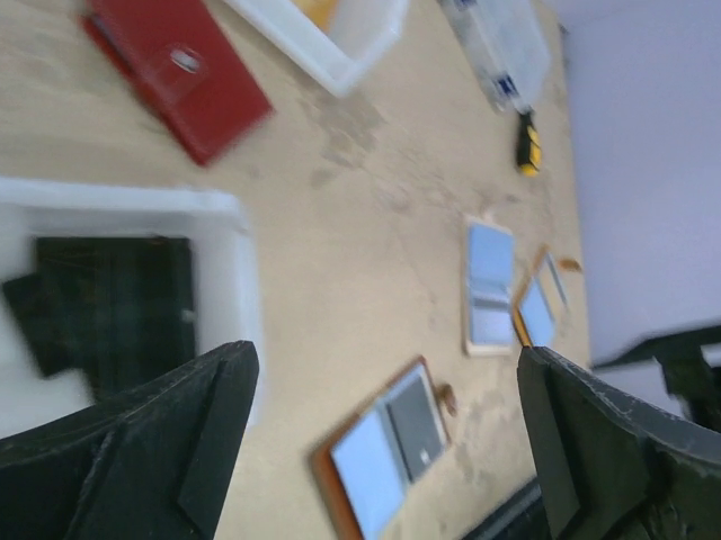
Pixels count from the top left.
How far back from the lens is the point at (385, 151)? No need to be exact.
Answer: 46 cm
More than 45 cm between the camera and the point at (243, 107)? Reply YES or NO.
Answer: NO
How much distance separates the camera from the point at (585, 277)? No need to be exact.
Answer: 84 cm
